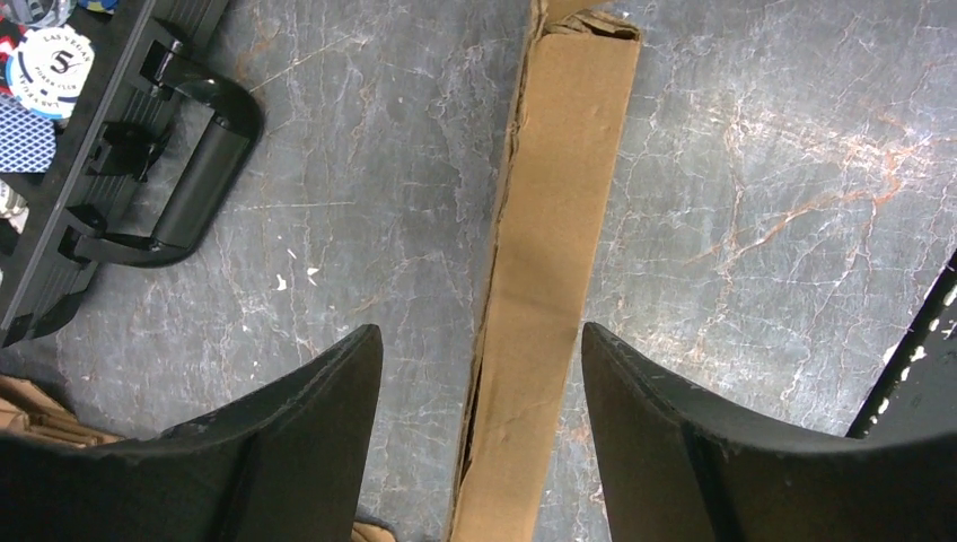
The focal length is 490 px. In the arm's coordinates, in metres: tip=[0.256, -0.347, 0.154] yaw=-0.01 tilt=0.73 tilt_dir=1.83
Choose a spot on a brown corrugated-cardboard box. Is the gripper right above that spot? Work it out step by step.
Brown corrugated-cardboard box: at (576, 73)
Going straight down, the gripper lands at: (484, 326)
Error right in the image ≈ 0.026 m
Error up in the image ≈ 0.075 m
Image right, in the arm's axes = (cos(yaw), sin(yaw)) = (cos(-0.01), sin(-0.01)) = (1.000, -0.010)
Image up, in the arm's axes = (-sin(yaw), cos(yaw)) = (0.010, 1.000)
Move = error right × image right + error up × image up = 0.026 × (1.000, -0.010) + 0.075 × (0.010, 1.000) = (0.027, 0.075) m
Goal = tip + move = (0.256, -0.347) + (0.027, 0.075) = (0.283, -0.272) m
Distance to move = √(0.027² + 0.075²) = 0.080 m
Lined up (within 0.02 m)? 0.080 ≥ 0.02, so no
